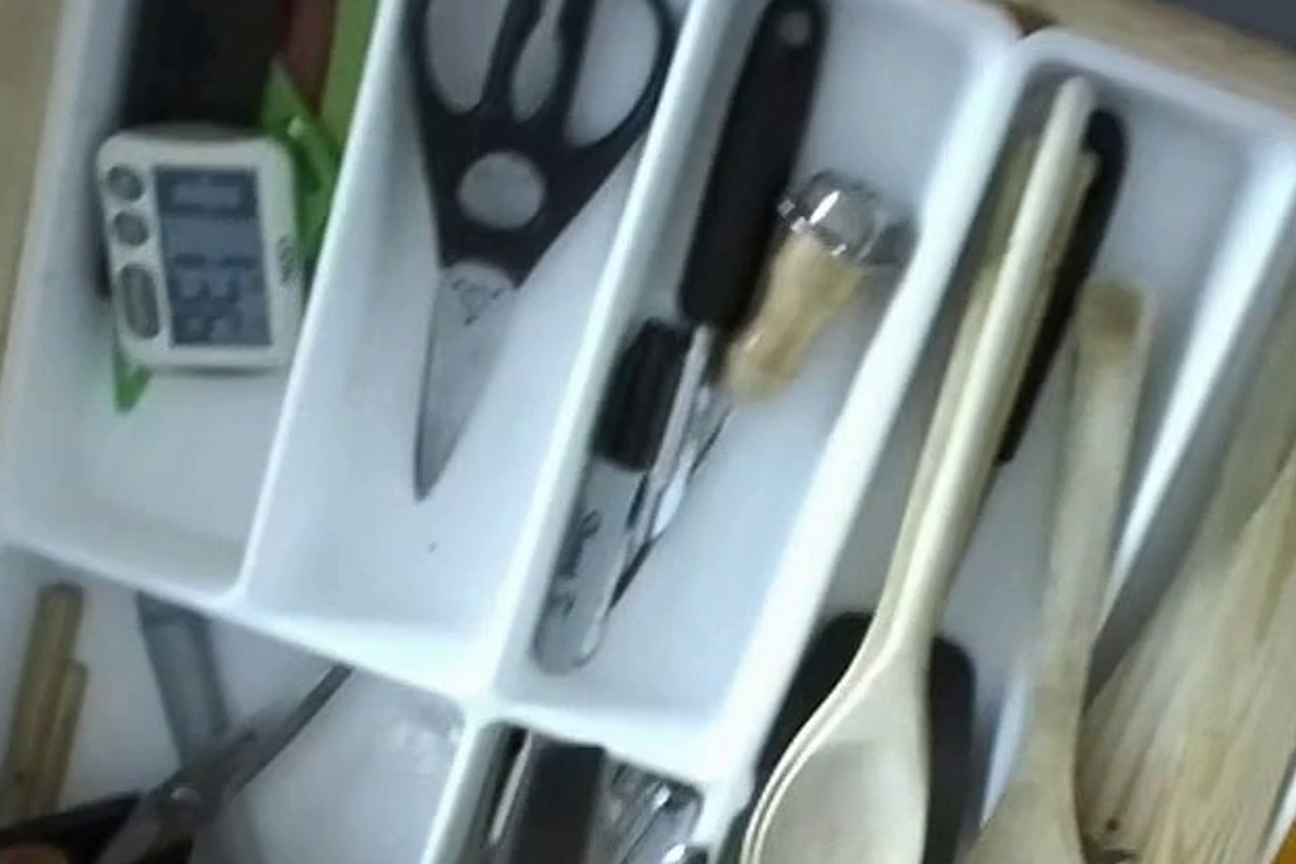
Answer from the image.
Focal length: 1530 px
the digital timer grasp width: 6.4 cm
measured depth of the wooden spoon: 51.6 cm
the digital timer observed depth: 51.7 cm
